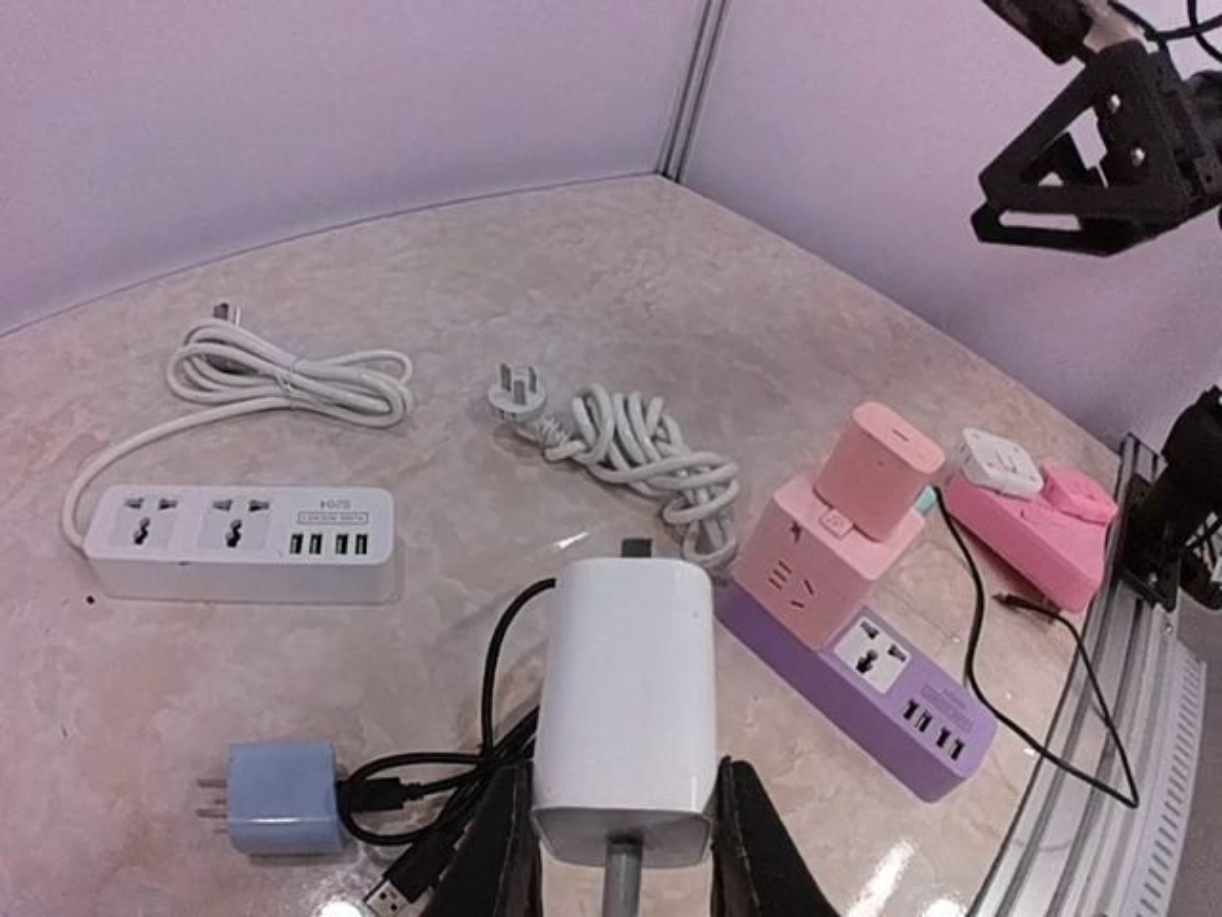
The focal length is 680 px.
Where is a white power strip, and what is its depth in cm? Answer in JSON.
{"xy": [312, 545], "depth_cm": 29.0}
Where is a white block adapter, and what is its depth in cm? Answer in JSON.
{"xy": [625, 746], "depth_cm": 8.4}
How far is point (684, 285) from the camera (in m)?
0.63
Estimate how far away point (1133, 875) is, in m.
0.24
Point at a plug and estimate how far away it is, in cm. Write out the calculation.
Position in the image: (516, 396)
Edges: (489, 392), (547, 396)
Apparent span = sqrt((547 - 489)**2 + (396 - 392)**2) = 58 px
Physical span ~ 3.4 cm
Depth = focal length * physical span / apparent span = 680 * 3.4 / 58 = 39.9 cm
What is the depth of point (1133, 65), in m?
0.18
